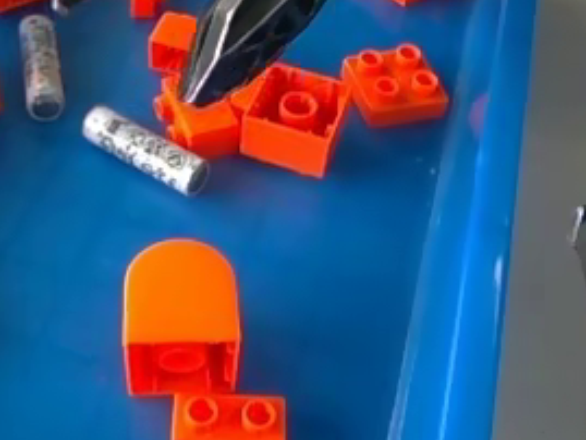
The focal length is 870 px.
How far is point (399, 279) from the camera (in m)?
0.261
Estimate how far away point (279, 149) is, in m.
0.278
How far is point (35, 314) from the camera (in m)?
0.253
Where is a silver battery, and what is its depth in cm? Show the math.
Pixel: (144, 151)
Opposite edges: (86, 119), (204, 182)
Span in pixels = √((204 - 86)² + (182 - 119)²) = 134 px
Physical span ≈ 4.6 cm
Depth = focal length · physical span / span in pixels = 870 · 4.6 / 134 = 29.9 cm
